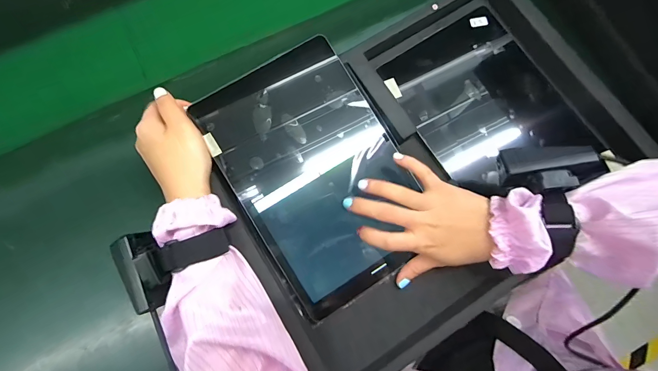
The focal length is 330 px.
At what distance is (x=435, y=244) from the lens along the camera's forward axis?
30.0 cm

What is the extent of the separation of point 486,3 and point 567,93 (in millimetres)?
143

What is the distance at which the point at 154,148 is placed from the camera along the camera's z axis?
0.992 ft

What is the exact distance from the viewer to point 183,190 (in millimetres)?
292

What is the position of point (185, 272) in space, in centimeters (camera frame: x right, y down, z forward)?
(-12.3, 7.4, 28.5)

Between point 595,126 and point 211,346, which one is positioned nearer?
point 211,346

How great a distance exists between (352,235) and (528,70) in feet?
0.922

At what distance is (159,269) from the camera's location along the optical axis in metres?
0.285

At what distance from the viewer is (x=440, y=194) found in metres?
0.306

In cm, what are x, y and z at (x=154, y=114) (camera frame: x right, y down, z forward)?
(-16.2, -6.6, 30.8)

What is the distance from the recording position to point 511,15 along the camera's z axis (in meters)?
0.391

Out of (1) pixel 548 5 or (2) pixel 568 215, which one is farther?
(1) pixel 548 5

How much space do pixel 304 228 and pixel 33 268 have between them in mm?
431

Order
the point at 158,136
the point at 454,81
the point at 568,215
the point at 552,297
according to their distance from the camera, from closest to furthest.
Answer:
1. the point at 568,215
2. the point at 158,136
3. the point at 454,81
4. the point at 552,297

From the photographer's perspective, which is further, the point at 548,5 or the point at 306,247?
the point at 548,5

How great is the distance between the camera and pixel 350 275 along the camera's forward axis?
337 millimetres

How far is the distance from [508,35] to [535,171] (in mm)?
202

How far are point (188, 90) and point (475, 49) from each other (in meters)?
0.337

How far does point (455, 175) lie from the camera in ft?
1.260

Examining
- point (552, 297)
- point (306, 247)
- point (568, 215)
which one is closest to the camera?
point (568, 215)

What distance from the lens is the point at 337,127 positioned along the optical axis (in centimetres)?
35.2

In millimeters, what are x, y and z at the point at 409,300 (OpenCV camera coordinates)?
(82, 116, 336)

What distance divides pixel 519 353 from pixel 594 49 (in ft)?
1.237
